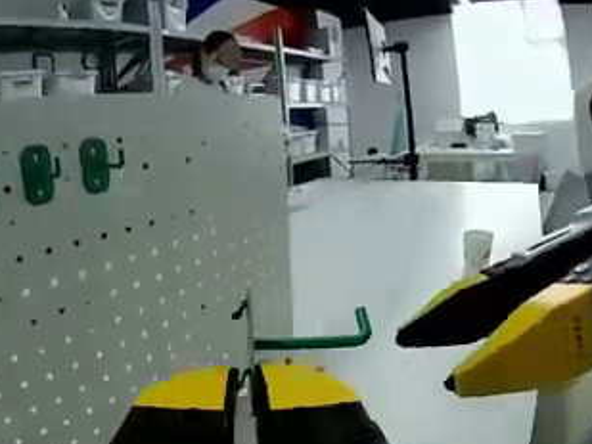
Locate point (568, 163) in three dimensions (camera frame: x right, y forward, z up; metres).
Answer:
(3.720, 4.556, 0.645)

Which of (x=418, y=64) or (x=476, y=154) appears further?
(x=418, y=64)

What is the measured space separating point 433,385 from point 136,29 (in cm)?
270.1

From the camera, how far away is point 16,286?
242 mm

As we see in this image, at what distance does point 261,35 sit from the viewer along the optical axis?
4331 millimetres

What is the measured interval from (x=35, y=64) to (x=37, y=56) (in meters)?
0.061

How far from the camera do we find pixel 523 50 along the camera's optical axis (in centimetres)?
472.7

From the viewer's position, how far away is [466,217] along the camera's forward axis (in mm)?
1244

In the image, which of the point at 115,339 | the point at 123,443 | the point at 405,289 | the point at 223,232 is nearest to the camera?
the point at 123,443

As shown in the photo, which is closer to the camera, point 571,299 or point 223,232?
point 571,299

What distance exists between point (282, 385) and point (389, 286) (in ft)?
2.452

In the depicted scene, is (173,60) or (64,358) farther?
(173,60)

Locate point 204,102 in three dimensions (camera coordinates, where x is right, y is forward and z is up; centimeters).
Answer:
(-9.1, 38.5, 11.9)

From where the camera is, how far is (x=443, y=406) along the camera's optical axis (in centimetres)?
43.8

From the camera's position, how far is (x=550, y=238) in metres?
0.177

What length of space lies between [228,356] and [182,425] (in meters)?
0.407

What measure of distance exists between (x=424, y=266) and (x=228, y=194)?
0.602 m

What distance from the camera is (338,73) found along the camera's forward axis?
4865 mm

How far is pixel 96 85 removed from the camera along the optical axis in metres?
2.746

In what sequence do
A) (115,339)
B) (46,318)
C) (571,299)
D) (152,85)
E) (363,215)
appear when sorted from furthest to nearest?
1. (152,85)
2. (363,215)
3. (115,339)
4. (46,318)
5. (571,299)

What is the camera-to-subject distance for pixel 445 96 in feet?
17.639

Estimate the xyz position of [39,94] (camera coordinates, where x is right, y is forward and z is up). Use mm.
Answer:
(-1410, 1837, 683)

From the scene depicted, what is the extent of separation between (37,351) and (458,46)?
6127 millimetres
